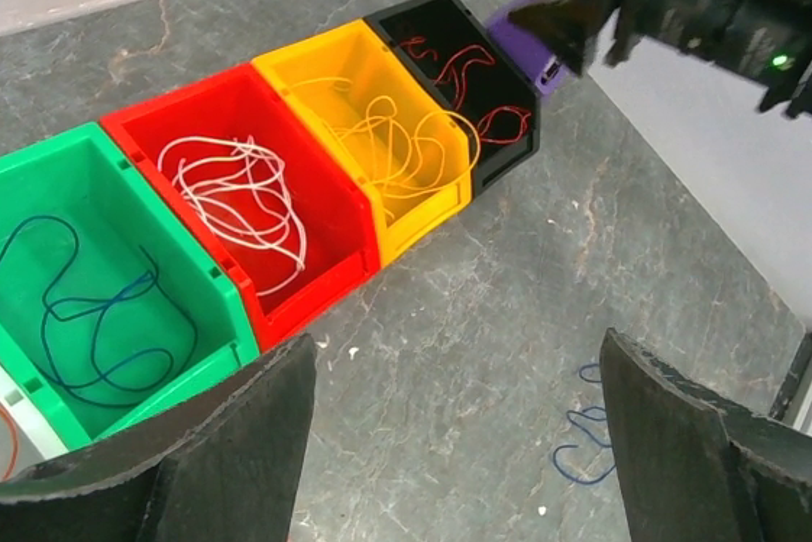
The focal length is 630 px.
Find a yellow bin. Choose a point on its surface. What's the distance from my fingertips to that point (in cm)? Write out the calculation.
Where the fingertips would meet: pixel (456, 349), depth ~ 14.9 cm
Yellow bin: pixel (372, 115), depth ~ 57.5 cm
Forward = object depth - fingertip depth = 57.5 - 14.9 = 42.6 cm
Right of the fingertips ~ -8.3 cm
Down from the fingertips ~ -15.9 cm
Total distance = sqrt(forward**2 + right**2 + down**2) = sqrt(42.6**2 + (-8.3)**2 + (-15.9)**2) = 46.2 cm
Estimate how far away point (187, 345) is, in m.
0.431
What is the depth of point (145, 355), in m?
0.417
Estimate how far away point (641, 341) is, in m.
0.651
